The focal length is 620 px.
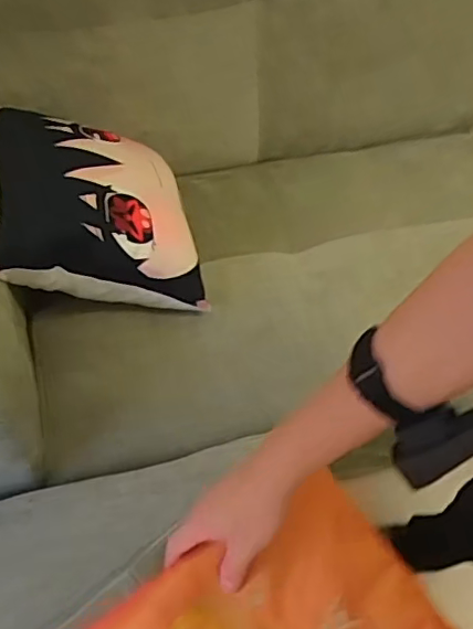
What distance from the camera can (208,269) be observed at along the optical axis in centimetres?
103.8

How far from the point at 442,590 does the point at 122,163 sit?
0.98m

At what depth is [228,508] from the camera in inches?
19.32

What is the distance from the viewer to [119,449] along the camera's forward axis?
2.944ft

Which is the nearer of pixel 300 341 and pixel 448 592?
pixel 300 341

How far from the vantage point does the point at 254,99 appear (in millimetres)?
1173

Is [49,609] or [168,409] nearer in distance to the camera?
[49,609]

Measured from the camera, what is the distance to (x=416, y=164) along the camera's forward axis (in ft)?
4.10

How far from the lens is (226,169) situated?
122.4cm

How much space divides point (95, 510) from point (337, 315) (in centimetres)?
49.7

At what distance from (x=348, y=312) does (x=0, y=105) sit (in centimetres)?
67.6

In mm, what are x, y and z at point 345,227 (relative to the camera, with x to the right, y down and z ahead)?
(211, -169, 1217)

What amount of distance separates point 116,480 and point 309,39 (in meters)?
0.85

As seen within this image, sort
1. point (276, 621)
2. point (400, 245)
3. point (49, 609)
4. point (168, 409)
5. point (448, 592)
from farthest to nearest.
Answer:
point (448, 592), point (400, 245), point (168, 409), point (49, 609), point (276, 621)

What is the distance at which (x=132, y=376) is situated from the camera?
96.6 cm

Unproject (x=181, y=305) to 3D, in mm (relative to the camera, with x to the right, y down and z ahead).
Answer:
(-85, -15, 955)

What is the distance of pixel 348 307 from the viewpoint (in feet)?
3.42

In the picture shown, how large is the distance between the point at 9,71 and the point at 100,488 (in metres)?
0.68

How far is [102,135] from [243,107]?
317 mm

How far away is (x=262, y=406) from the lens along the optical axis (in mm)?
973

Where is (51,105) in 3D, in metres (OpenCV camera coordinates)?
(-0.318, -0.360, 1.047)

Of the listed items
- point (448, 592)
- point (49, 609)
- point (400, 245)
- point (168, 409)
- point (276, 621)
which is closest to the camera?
point (276, 621)

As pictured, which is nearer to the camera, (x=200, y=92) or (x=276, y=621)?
(x=276, y=621)
